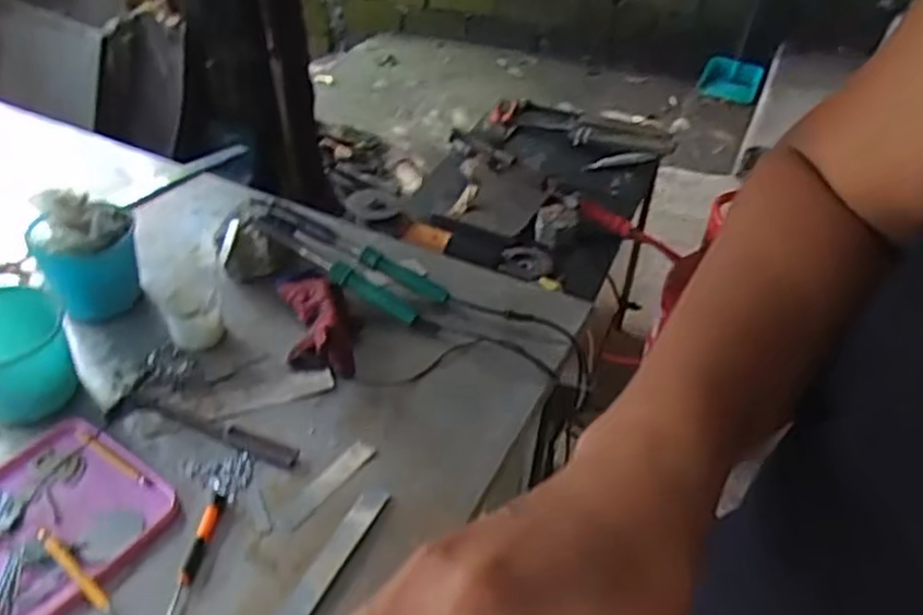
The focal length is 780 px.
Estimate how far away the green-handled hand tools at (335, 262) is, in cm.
102.0
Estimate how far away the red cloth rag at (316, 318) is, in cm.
95.4
